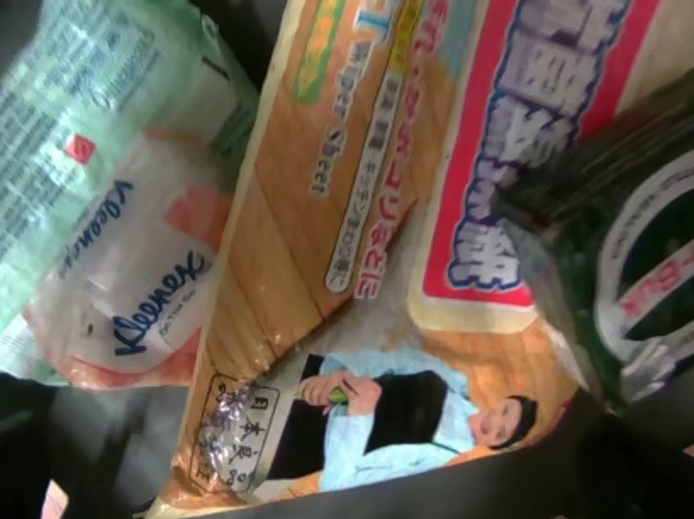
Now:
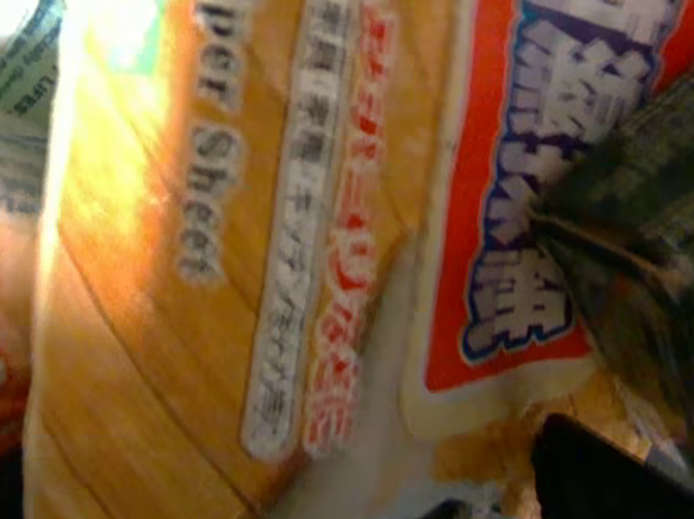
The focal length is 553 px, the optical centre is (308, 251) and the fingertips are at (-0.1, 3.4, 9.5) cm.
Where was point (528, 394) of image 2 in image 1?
[492, 323]
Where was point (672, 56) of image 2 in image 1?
[587, 124]
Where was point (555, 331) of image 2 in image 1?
[510, 285]
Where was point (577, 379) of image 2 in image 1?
[524, 322]
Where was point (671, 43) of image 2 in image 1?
[585, 116]
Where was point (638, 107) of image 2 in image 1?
[564, 150]
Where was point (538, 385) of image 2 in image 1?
[499, 319]
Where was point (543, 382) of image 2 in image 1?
[502, 318]
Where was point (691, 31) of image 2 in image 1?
[600, 110]
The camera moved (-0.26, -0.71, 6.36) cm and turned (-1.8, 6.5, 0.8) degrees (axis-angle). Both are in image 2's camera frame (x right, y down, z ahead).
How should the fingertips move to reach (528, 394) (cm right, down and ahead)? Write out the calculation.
Match in image 1: (492, 323)
Lens distortion: small
Without the rotation = (492, 323) rotated by (1.8, -6.5, -0.8) degrees = (425, 301)
Parallax in x = 425 - 528 = -103 px
Pixels from centre = 425 - 308 = 117 px
Depth = (focal length * move right - pixels from centre * move ahead) / parallax = (553 * (-0.26) - 117 * 6.36) / (-103) = (-143.78 - 744.12) / (-103) = -887.9 / (-103) = 8.6 cm
Right of the camera = (x - centre x) * depth / focal length = (528 - 308) * 8.6 / 553 = 3.4 cm
Down from the camera = (y - centre y) * depth / focal length = (394 - 251) * 8.6 / 553 = 2.2 cm
Offset = (right, down, depth) - fingertips = (3.4, 2.2, 8.6) - (-0.1, 3.4, 9.5) = (3.5, -1.2, -0.9) cm
Between the fingers? maybe
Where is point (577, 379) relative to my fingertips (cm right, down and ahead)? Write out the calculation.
Match in image 1: (524, 322)
Lens distortion: small
Without the rotation = (524, 322) rotated by (1.8, -6.5, -0.8) degrees = (455, 300)
Parallax in x = 455 - 577 = -122 px
Pixels from centre = 455 - 308 = 147 px
Depth = (focal length * move right - pixels from centre * move ahead) / parallax = (553 * (-0.26) - 147 * 6.36) / (-122) = (-143.78 - 934.92) / (-122) = -1078.7 / (-122) = 8.8 cm
Right of the camera = (x - centre x) * depth / focal length = (577 - 308) * 8.8 / 553 = 4.3 cm
Down from the camera = (y - centre y) * depth / focal length = (379 - 251) * 8.8 / 553 = 2.0 cm
Offset = (right, down, depth) - fingertips = (4.3, 2.0, 8.8) - (-0.1, 3.4, 9.5) = (4.4, -1.4, -0.7) cm
Between the fingers? maybe
